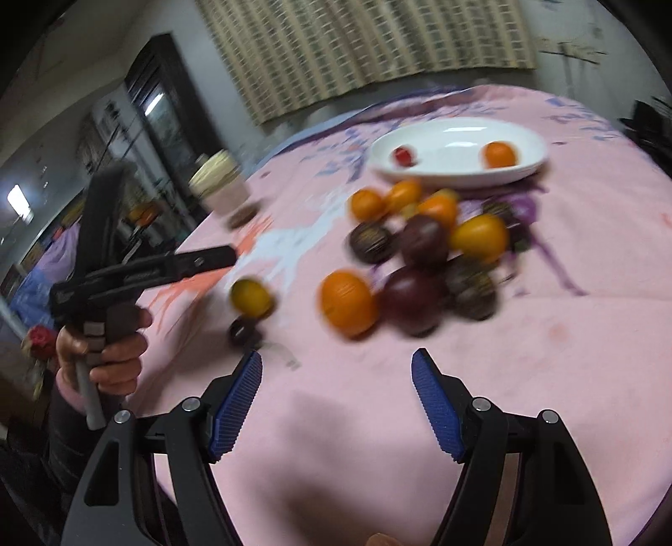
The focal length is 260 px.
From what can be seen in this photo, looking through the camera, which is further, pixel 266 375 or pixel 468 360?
pixel 266 375

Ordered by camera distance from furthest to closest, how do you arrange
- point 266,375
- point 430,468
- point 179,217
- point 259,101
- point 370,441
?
1. point 179,217
2. point 259,101
3. point 266,375
4. point 370,441
5. point 430,468

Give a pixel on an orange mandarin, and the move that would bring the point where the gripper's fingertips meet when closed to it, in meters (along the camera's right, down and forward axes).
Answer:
(499, 153), offset (0.174, -0.180, 0.085)

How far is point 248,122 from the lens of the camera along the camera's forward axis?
1290 mm

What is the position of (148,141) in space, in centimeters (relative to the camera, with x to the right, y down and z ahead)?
(-143.8, -110.1, 134.7)

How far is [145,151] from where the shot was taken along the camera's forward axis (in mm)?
1451

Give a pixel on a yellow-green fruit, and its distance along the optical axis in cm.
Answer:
(251, 297), 21.5 cm

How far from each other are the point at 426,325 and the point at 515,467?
0.098m

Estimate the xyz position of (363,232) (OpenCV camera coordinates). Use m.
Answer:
(0.023, -0.046, 0.220)

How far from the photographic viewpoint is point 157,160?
1503 mm

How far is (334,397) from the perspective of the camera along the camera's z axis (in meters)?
0.150

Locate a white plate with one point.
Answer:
(458,168)

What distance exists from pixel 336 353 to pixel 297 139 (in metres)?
0.661

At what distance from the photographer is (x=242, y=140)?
4.614 ft

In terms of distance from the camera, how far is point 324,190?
1.217ft

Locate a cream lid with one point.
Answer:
(221, 183)

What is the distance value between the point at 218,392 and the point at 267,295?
149 millimetres

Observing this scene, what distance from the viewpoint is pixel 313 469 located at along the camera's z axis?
0.378ft

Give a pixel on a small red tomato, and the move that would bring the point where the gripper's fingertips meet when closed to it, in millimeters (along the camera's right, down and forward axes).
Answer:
[404, 156], offset (87, -208, 173)

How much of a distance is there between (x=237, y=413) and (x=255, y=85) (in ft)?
5.040

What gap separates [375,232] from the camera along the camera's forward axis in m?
0.217

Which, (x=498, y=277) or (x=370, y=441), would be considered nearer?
(x=370, y=441)
